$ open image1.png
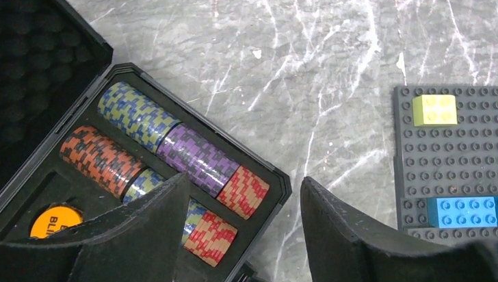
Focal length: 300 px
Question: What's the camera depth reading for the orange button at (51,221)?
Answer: 10.9 in

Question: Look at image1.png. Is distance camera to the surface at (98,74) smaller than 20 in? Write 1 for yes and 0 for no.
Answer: 1

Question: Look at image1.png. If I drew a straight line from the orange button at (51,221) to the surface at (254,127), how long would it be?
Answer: 8.6 in

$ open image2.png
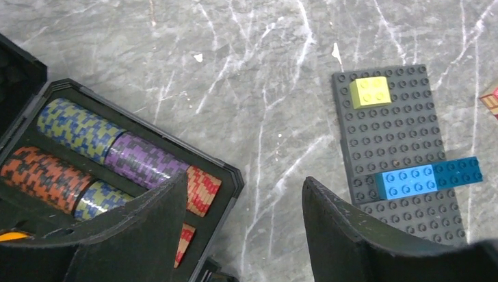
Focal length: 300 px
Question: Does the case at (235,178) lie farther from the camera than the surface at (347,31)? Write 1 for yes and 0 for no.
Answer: 0

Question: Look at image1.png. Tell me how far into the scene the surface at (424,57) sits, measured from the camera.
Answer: 14.2 in

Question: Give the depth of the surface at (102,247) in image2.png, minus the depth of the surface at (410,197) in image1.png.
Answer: -9.8 in

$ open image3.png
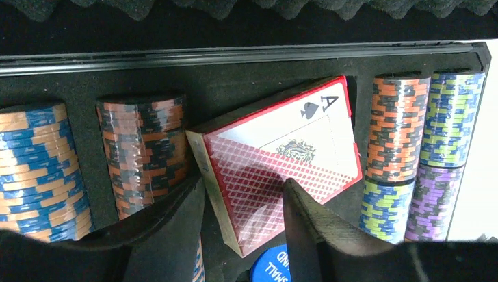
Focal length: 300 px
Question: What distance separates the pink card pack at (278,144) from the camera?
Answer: 5.7 in

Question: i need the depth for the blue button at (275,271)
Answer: 8.5 in

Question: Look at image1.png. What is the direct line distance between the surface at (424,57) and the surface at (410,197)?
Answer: 6.9 in

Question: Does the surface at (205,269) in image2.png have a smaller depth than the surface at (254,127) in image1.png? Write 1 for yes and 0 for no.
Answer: 1

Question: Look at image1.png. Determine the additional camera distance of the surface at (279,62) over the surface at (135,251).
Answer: 10.4 in

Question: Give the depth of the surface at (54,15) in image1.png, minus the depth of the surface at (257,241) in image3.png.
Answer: 2.6 in

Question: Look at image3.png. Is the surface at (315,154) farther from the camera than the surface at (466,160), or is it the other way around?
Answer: the surface at (466,160)

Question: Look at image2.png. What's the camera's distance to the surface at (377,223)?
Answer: 3.4 in

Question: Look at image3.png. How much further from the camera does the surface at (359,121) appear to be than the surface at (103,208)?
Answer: 1.6 in

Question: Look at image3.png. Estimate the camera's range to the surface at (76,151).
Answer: 5.3 in

